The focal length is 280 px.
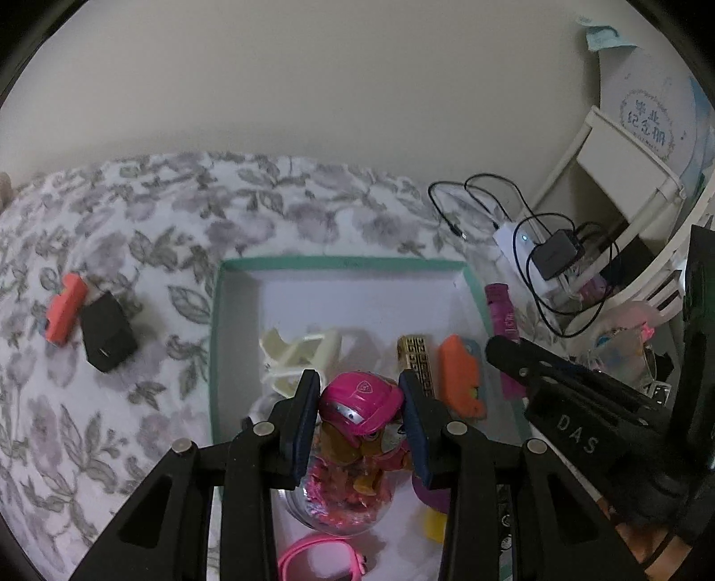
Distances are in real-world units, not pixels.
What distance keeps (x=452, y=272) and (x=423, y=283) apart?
34mm

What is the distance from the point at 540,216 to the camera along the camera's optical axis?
0.461m

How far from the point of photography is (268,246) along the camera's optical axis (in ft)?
0.816

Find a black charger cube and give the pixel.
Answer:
(107, 333)

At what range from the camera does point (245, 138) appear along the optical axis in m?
0.328

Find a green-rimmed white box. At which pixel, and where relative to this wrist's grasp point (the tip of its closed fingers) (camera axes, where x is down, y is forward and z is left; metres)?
(347, 265), offset (-0.071, 0.102, 0.007)

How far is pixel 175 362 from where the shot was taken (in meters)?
0.173

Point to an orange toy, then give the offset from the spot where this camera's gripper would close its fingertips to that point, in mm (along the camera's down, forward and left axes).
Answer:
[460,375], offset (18, 69, -81)

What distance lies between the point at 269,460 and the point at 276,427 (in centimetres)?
1.2

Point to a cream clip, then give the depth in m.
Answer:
[298,358], 0.158 m

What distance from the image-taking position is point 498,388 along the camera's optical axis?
0.223m

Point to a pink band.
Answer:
(321, 557)

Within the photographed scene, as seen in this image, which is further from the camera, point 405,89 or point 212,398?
point 405,89

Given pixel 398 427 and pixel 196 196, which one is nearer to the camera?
pixel 398 427

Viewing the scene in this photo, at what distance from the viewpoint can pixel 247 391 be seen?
17.7cm

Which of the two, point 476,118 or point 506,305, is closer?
point 506,305

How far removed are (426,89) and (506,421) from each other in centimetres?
42.8

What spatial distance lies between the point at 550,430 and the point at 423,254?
0.819ft

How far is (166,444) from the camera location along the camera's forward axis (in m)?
0.140

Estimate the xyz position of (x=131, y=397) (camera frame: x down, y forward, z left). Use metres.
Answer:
(0.068, 0.147, 0.170)

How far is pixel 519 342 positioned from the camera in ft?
0.513

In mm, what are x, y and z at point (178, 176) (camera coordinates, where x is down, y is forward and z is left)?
(-171, 274, 233)

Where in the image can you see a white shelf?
(624, 178)
